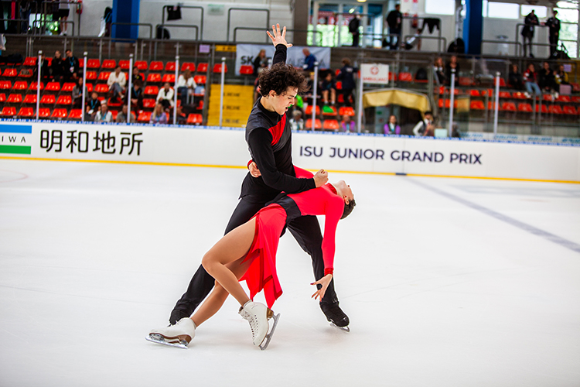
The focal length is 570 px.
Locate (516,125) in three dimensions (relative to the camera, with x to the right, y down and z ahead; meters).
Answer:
(4.89, -1.48, 12.35)

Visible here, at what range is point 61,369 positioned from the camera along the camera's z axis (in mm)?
2332

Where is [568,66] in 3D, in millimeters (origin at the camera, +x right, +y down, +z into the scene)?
(6960, -3165, 14289)

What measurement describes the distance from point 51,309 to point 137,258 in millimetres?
1311

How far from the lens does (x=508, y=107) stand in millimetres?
12289

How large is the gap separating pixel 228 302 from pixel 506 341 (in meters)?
1.59

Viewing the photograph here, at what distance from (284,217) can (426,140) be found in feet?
34.7

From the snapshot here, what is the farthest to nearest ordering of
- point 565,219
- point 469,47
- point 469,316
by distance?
1. point 469,47
2. point 565,219
3. point 469,316

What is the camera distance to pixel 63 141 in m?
12.6

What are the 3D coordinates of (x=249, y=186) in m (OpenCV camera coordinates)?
(-0.20, -0.03, 2.80)

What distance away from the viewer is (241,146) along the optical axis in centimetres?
1273

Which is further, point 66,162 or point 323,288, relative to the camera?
point 66,162

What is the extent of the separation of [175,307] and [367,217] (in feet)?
14.5

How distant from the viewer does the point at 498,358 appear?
2.70 m

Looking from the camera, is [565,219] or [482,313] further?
[565,219]

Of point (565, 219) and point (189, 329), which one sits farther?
point (565, 219)

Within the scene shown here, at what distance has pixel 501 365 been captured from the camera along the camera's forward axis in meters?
2.61

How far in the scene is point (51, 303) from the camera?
3.25m

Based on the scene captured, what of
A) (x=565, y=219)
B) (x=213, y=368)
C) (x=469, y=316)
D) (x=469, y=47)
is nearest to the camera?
(x=213, y=368)

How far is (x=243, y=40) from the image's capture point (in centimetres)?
2005

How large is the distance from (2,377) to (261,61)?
12808mm

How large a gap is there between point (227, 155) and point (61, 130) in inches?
145

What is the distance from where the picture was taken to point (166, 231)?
5.55 meters
